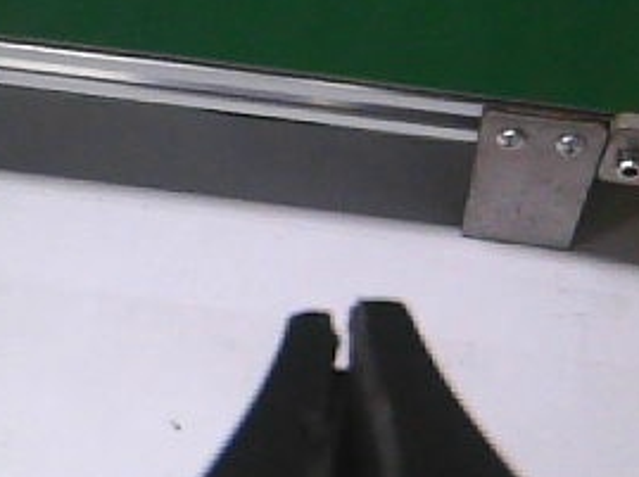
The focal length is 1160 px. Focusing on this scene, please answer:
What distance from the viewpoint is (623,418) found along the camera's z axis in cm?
33.5

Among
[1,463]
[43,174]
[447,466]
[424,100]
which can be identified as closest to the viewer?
[447,466]

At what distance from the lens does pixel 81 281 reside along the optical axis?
1.174ft

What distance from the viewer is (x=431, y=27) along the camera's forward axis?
312 mm

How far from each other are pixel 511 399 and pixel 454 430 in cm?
25.4

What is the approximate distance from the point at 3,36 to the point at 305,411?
0.800ft

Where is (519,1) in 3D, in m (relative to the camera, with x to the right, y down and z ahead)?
(0.055, -0.065, 0.316)

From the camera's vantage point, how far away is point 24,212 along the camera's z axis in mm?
369

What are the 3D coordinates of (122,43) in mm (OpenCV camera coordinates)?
(-53, -52, 311)

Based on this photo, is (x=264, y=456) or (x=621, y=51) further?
(x=621, y=51)

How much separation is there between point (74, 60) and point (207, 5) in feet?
0.127

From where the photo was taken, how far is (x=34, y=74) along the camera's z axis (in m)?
0.317

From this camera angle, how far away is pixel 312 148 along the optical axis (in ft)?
1.239

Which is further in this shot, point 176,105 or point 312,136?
point 312,136

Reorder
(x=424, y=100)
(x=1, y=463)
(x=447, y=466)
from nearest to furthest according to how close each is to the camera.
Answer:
(x=447, y=466)
(x=424, y=100)
(x=1, y=463)

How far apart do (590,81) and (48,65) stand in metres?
0.145

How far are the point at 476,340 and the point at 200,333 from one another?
81 mm

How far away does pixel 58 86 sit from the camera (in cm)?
31.9

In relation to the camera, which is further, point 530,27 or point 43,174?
point 43,174

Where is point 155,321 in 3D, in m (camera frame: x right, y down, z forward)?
(-0.048, 0.024, 0.352)

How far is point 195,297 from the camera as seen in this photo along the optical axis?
355 millimetres

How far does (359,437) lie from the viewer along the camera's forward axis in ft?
0.303

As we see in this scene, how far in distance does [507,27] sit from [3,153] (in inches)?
6.65
